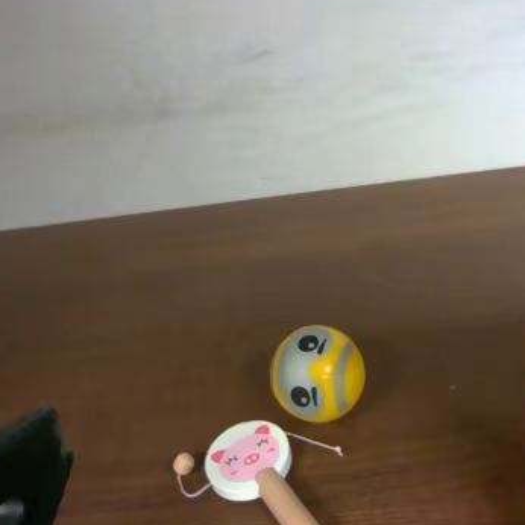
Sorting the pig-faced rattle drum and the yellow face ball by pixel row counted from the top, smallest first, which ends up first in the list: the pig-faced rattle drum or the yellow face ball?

The yellow face ball.

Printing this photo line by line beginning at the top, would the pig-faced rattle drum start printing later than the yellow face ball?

Yes.

